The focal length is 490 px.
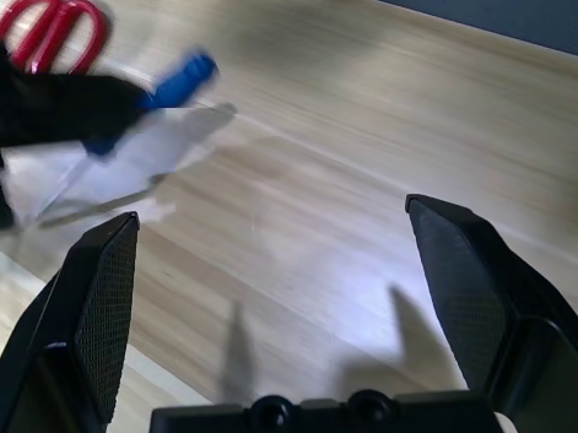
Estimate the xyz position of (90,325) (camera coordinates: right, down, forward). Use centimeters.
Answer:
(-3.6, 2.0, 8.6)

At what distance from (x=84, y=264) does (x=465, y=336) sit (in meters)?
0.079

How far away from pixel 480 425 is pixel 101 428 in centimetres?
6.7

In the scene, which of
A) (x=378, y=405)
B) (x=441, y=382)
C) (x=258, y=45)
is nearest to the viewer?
(x=378, y=405)

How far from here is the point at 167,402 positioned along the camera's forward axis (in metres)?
0.240

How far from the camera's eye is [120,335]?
0.345 feet

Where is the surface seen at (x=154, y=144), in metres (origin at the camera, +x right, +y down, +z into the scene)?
(-0.079, -0.042, 0.275)

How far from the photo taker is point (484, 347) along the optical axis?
0.310ft

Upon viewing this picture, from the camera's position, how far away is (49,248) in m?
0.272

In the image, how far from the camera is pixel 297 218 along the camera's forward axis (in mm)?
250

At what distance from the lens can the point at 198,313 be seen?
9.73 inches

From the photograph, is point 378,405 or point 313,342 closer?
point 378,405

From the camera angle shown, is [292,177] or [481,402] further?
[292,177]

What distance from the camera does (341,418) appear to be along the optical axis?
0.065m

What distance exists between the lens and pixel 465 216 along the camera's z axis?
0.112 metres

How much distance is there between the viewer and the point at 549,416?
0.276 ft

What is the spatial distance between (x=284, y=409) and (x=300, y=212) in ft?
0.615

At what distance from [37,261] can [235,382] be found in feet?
0.447

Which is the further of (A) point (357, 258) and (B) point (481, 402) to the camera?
(A) point (357, 258)

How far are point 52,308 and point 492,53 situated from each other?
0.808 feet

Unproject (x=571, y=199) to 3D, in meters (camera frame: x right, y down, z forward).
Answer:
(0.128, -0.008, 0.231)

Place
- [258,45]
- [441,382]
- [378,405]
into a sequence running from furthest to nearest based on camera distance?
[258,45]
[441,382]
[378,405]

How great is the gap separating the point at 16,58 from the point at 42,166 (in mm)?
81
